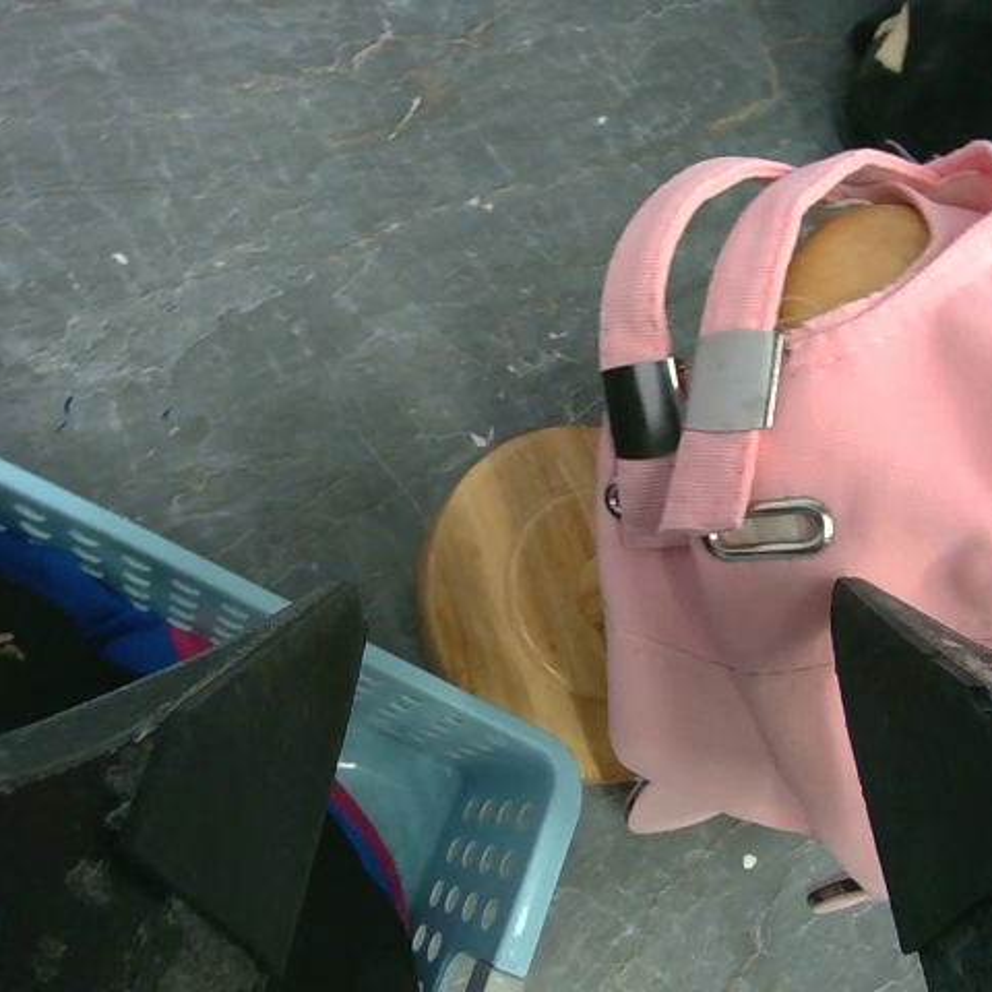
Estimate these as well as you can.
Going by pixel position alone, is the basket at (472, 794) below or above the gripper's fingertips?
In the shot, the basket at (472, 794) is below the gripper's fingertips.
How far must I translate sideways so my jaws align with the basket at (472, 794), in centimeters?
4.6 cm left, roughly.
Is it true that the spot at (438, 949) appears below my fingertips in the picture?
Yes.
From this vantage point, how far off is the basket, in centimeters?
Close to 29.5 cm.
